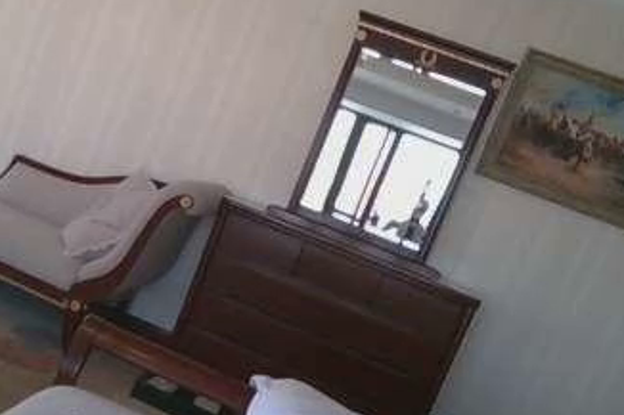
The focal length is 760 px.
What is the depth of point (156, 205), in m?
3.09
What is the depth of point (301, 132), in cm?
366.4
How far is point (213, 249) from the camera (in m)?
3.32
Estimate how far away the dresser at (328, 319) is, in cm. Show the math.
True span ≈ 113.8 cm
Endpoints: (199, 270), (449, 366)
Span in pixels = √((449 − 199)² + (366 − 270)²) = 268 px
Depth = focal length × true span ÷ span in pixels = 760 × 113.8 ÷ 268 = 322.7 cm
